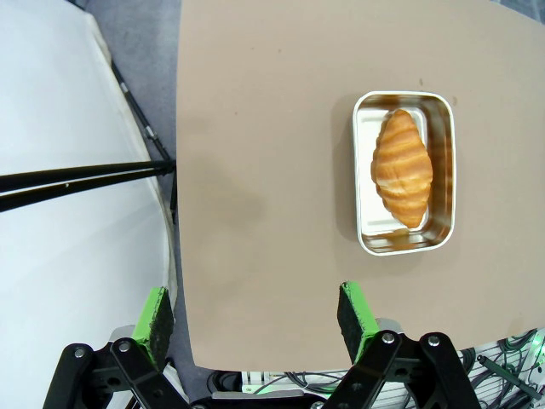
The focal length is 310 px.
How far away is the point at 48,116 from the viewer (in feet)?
2.302

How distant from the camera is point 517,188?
368mm

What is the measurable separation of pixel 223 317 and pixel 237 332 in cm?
3.1

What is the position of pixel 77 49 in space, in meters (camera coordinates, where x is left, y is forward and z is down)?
(0.739, 0.940, -0.633)

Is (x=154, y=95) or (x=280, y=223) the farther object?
(x=154, y=95)

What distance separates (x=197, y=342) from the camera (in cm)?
42.9

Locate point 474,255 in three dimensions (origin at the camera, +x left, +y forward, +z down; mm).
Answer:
(-315, 391, 67)

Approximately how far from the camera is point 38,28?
710 mm

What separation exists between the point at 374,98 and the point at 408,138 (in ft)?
0.199

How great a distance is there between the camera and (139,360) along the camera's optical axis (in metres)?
0.086

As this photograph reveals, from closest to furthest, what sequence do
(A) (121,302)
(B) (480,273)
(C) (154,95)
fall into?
(B) (480,273), (A) (121,302), (C) (154,95)

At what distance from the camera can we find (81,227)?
29.21 inches

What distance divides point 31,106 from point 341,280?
86.5 centimetres

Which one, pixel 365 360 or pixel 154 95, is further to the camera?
pixel 154 95

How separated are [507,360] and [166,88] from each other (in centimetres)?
151.2

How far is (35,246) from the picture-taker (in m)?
0.566

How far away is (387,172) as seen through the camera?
1.107ft

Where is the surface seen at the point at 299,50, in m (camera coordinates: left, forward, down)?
(-0.041, 0.347, -0.199)

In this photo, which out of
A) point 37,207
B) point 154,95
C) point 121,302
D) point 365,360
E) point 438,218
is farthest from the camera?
point 154,95

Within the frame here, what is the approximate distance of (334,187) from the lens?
379 mm

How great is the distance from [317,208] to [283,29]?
0.232m

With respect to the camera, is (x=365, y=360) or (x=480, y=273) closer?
(x=365, y=360)

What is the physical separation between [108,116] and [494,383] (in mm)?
1568
